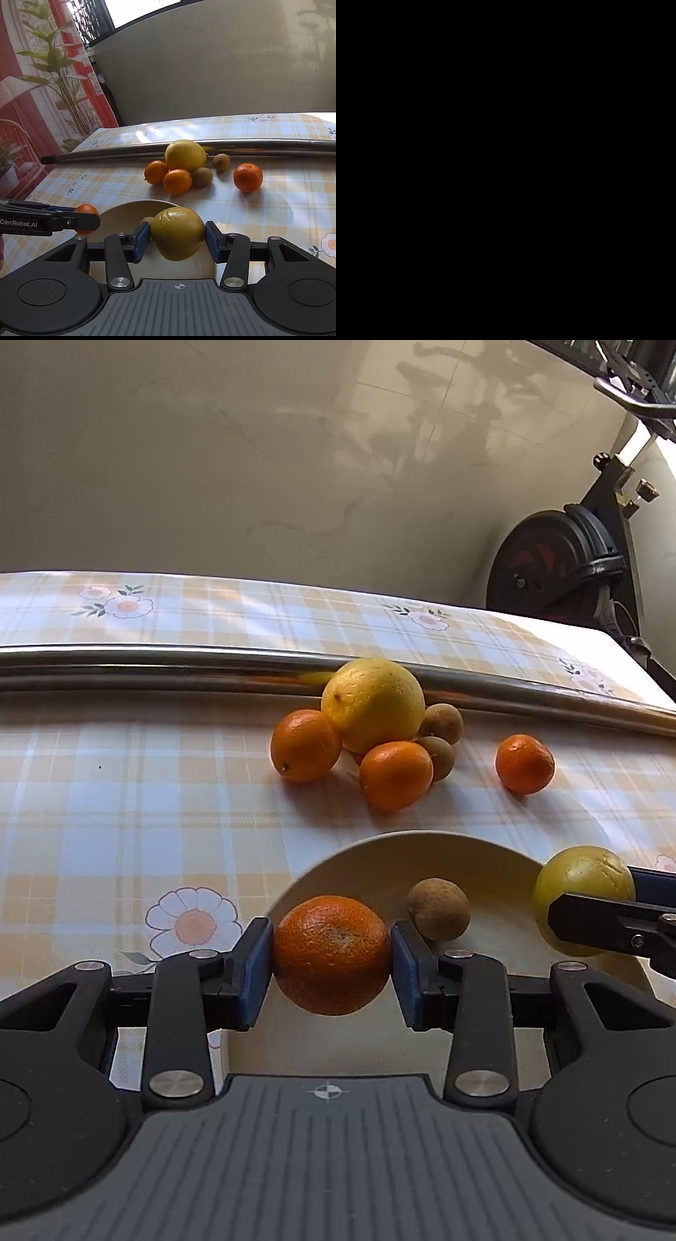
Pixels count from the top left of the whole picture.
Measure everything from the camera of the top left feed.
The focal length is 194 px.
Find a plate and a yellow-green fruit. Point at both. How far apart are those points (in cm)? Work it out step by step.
Plate: pixel (124, 212), depth ~ 25.2 cm
Yellow-green fruit: pixel (178, 234), depth ~ 12.2 cm
Difference in the image plane ~ 7.2 cm
Depth difference = 25.2 - 12.2 = 13.0 cm
Straight-line distance = sqrt(difference in the image plane**2 + depth difference**2) = sqrt(7.2**2 + 13.0**2) = 14.9 cm
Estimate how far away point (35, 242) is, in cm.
28.6
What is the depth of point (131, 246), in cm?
9.5
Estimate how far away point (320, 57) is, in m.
0.81
